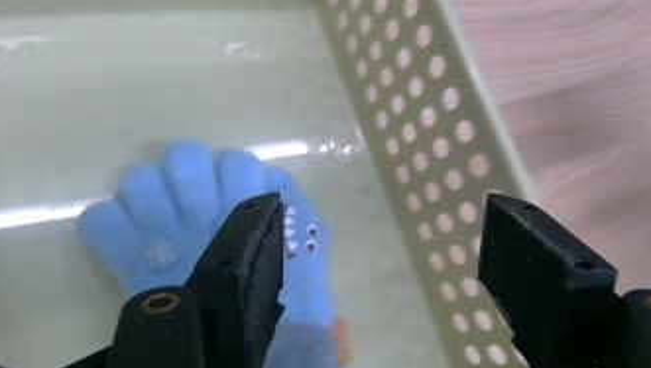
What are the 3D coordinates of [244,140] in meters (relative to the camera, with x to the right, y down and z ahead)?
(-0.039, -0.021, 0.213)

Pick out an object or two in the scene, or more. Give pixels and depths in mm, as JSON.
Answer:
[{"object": "blue glove", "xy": [193, 191], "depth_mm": 178}]

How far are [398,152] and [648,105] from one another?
0.277m

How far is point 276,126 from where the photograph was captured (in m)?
0.221

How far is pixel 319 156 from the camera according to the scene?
0.223 m

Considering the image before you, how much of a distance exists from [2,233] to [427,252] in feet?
0.581

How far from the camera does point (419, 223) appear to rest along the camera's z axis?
0.678 ft

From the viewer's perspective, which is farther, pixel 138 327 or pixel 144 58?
pixel 144 58

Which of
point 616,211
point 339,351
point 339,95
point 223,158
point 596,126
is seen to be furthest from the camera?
point 596,126

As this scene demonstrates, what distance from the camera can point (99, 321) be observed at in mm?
168

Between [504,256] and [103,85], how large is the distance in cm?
18.7

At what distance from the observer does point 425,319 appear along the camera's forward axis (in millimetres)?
212

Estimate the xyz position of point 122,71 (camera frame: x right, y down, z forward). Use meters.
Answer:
(-0.094, -0.052, 0.204)

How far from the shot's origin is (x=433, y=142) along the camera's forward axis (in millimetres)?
188

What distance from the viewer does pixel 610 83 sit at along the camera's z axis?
33.8 cm

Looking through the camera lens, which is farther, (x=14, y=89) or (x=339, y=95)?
(x=339, y=95)

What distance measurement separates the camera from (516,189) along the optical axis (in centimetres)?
15.4

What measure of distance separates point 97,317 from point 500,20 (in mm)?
317
